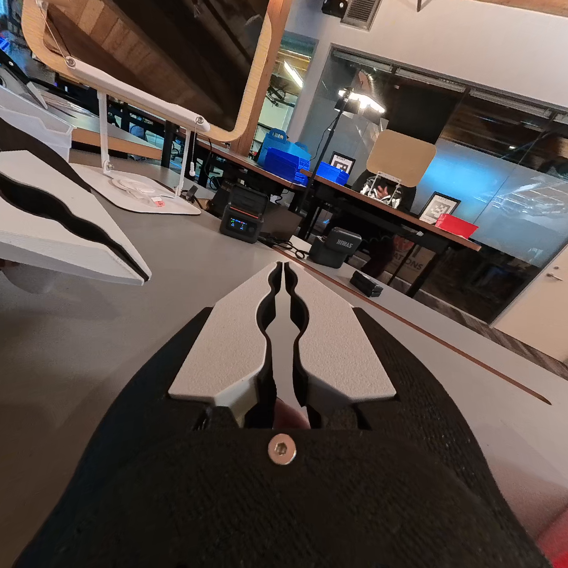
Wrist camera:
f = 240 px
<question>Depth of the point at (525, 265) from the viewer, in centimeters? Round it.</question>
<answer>approximately 304 cm</answer>
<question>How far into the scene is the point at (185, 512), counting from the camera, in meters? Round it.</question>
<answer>approximately 0.04 m</answer>
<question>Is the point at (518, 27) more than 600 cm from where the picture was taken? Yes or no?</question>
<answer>no</answer>
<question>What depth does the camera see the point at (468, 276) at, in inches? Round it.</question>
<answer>approximately 132 in</answer>
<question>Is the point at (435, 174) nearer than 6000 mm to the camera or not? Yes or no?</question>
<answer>yes</answer>
